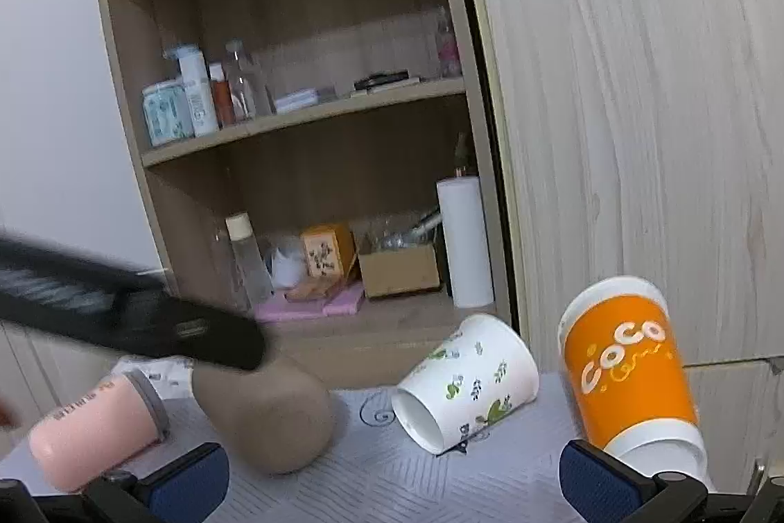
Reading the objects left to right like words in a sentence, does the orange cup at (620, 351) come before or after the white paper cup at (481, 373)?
after
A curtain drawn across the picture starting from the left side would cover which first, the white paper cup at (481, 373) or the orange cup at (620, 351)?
the white paper cup
